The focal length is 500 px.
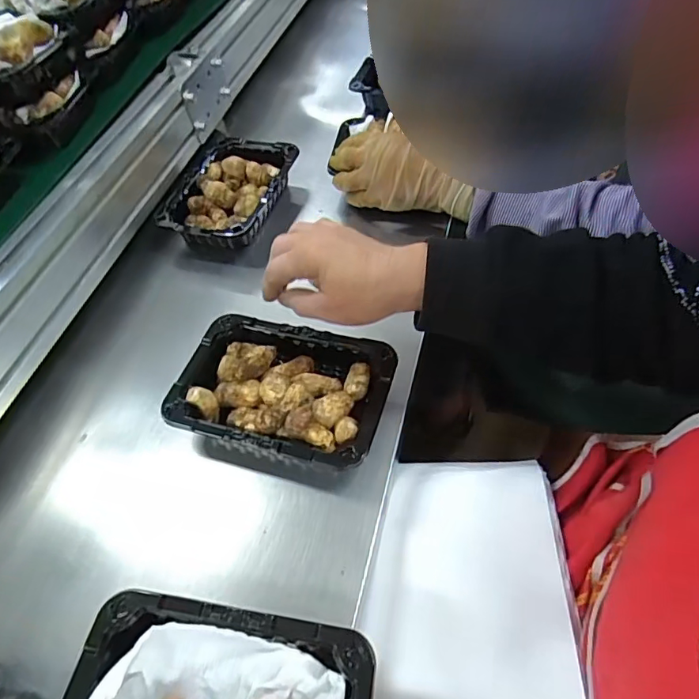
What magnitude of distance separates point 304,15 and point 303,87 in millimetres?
174

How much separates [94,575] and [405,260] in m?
0.394

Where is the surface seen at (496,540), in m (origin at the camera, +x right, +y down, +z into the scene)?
(0.118, 0.154, 0.400)

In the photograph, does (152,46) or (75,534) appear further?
(152,46)

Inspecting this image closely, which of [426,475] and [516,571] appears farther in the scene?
[426,475]

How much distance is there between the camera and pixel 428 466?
484 mm

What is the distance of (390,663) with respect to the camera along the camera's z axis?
38.0 centimetres

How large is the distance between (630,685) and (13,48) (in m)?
0.670

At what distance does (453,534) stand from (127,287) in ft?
1.446

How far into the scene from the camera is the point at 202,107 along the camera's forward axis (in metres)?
0.669

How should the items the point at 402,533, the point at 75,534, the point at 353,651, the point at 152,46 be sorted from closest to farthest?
the point at 353,651 → the point at 402,533 → the point at 75,534 → the point at 152,46

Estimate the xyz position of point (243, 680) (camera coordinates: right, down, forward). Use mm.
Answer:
(-71, 224, 341)

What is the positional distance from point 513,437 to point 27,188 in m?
0.891

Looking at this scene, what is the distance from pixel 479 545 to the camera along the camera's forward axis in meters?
0.404

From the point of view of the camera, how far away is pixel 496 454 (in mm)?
1013

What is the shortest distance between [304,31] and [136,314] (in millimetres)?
762

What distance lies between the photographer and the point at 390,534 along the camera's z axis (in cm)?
44.2

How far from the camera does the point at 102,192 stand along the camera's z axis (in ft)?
1.731

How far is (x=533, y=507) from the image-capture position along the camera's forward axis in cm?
40.1

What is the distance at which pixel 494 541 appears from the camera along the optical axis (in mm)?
400

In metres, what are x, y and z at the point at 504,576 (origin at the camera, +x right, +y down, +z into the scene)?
(0.121, 0.177, 0.388)

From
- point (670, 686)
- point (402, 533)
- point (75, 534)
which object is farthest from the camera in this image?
point (75, 534)
